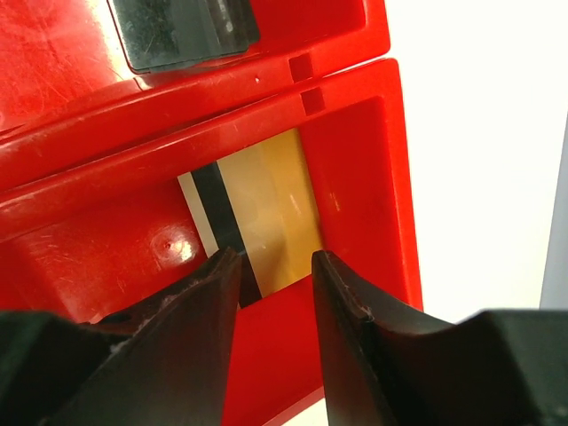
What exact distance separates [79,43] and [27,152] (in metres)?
0.079

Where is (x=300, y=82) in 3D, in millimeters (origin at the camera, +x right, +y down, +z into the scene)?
(6, -38, 103)

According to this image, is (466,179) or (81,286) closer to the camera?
(81,286)

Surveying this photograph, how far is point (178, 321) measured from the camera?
0.068m

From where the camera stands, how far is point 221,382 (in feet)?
0.354

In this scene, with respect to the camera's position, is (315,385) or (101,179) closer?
(101,179)

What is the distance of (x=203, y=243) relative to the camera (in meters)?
0.175

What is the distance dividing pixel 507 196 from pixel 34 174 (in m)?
0.330

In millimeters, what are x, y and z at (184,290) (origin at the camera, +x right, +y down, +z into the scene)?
(-26, 21, 91)

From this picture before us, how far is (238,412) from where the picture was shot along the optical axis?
14.3 cm

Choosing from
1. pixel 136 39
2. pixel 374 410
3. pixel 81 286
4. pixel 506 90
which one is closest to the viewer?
pixel 374 410

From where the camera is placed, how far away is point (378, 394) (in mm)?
61

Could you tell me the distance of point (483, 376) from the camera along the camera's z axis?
0.032 metres

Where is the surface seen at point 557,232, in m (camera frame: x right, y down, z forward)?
(0.282, 0.022, 0.352)

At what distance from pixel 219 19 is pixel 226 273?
110mm

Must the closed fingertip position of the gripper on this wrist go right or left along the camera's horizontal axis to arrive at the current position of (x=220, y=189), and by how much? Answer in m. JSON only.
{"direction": "left", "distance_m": 0.027}

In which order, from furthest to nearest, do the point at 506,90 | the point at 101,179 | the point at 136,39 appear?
the point at 506,90 > the point at 136,39 > the point at 101,179

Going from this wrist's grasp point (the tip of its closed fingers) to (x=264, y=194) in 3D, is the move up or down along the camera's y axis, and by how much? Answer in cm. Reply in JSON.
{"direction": "up", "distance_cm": 2.6}

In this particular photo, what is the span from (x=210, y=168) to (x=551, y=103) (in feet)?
0.966

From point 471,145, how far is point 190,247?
0.215 m

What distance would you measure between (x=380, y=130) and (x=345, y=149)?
2.5cm

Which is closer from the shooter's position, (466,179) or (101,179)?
(101,179)

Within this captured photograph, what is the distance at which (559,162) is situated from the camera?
0.317 m

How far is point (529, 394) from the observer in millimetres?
28

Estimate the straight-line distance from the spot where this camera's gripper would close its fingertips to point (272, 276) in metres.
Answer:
0.049

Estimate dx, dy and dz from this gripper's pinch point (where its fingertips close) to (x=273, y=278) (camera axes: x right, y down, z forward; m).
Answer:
(-0.002, 0.019, 0.046)

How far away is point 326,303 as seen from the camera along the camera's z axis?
109mm
